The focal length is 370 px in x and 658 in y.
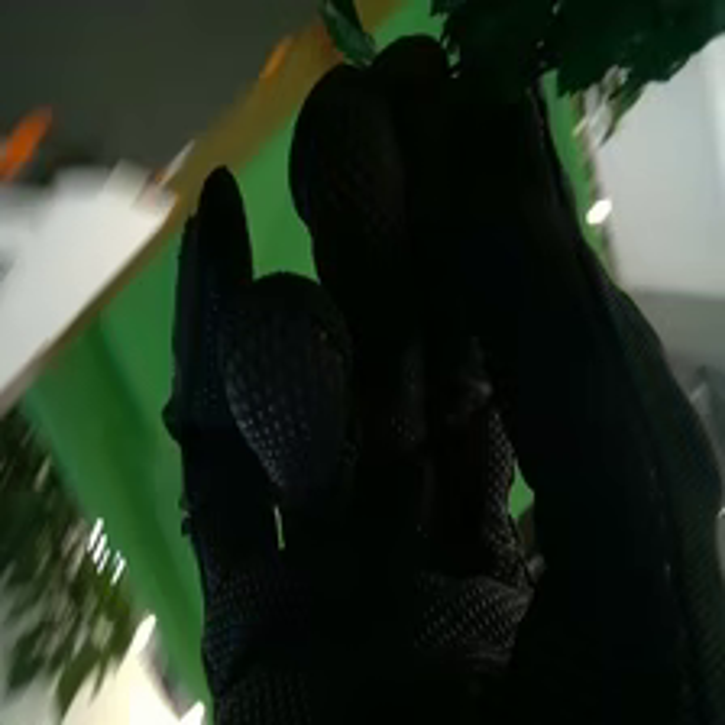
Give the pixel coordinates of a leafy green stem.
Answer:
(623,30)

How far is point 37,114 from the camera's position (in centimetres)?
17.1

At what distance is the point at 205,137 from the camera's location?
1.032 feet

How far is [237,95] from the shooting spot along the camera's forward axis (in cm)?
30.6

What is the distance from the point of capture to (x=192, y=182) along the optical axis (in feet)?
1.190

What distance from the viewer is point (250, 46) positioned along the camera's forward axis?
271mm
